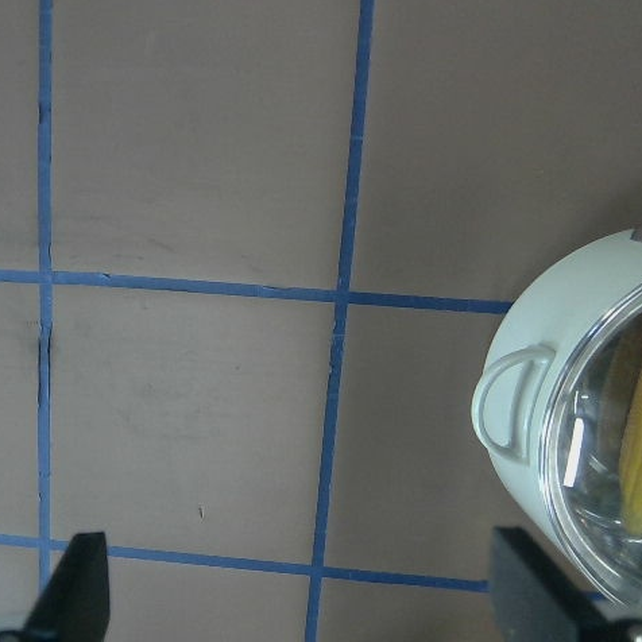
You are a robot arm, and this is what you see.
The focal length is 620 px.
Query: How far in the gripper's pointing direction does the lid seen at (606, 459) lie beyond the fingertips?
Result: Approximately 27.3 centimeters.
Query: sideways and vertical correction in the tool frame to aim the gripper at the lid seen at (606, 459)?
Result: 24.2 centimeters to the right, 7.0 centimeters down.
